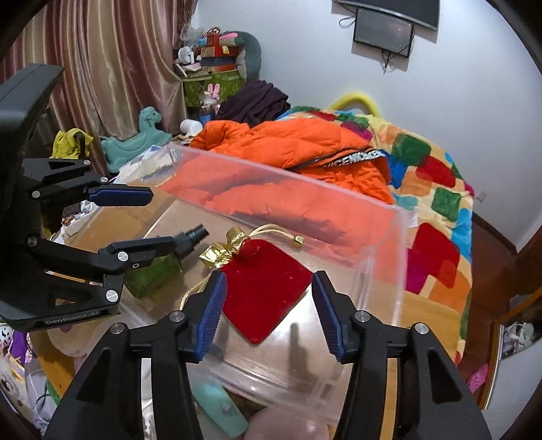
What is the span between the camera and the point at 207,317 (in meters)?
0.080

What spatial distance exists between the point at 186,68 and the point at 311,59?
102.8 cm

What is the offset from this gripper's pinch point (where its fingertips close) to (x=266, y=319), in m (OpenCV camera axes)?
(-0.001, 0.039, 0.026)

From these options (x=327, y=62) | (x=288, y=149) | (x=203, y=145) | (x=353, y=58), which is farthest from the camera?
(x=327, y=62)

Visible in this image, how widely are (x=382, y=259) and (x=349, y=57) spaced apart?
160.1 cm

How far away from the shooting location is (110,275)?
9.2cm

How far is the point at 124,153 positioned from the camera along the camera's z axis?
1328 mm

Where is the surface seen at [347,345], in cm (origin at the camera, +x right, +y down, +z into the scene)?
(3.0, 4.5, 6.4)

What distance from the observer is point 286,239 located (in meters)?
0.216

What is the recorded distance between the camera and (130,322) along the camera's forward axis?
158 millimetres

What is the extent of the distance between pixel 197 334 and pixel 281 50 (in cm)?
185.3

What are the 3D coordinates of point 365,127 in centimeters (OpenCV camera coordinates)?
(41.8, -41.1, 74.8)

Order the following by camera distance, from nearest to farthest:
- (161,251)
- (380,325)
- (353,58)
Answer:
1. (380,325)
2. (161,251)
3. (353,58)

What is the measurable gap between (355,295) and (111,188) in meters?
0.231

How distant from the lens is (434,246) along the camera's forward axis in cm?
39.5

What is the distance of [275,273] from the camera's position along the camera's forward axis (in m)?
0.173

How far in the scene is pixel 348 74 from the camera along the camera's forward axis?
116.3 cm

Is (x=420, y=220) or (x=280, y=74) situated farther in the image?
(x=280, y=74)

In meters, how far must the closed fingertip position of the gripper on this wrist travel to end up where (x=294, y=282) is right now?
0.046

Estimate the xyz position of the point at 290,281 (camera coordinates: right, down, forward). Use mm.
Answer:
(19, 47, 169)

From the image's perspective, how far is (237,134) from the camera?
0.388 meters

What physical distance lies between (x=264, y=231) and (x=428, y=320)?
21.1 cm

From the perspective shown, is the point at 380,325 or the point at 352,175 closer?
the point at 380,325

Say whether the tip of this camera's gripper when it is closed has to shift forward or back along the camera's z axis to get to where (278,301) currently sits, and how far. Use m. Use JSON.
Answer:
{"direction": "forward", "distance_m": 0.033}

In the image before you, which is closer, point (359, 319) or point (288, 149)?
point (359, 319)

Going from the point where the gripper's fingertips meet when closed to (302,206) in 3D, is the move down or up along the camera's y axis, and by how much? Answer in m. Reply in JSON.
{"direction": "up", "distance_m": 0.053}

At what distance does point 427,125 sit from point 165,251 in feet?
5.703
